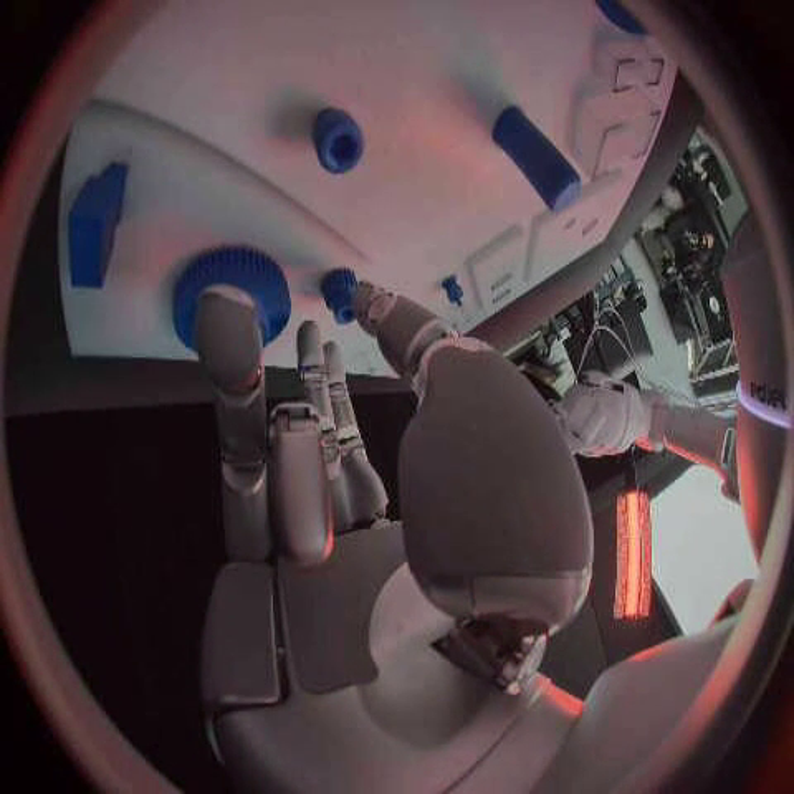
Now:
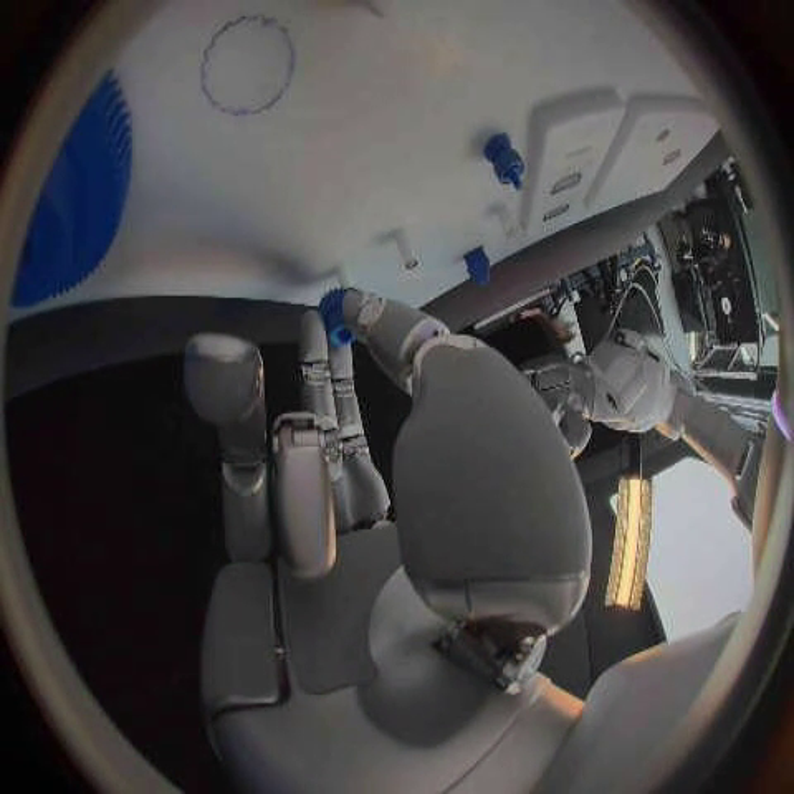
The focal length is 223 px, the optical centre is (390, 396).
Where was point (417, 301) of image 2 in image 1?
hidden
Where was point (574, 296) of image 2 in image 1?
[564, 334]
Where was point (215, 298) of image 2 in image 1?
[283, 372]
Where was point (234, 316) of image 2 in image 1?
[289, 382]
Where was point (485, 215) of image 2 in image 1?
[450, 310]
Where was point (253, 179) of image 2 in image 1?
[322, 320]
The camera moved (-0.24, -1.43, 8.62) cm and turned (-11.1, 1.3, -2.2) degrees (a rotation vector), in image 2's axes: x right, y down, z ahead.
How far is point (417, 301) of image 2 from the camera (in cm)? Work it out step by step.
In image 1: hidden, so can't triangulate
Depth by eye ≈ 25.3 cm
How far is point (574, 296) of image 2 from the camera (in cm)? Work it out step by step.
In image 1: (564, 334)
Lens distortion: too large to triangulate
Depth by eye ≈ 94.6 cm
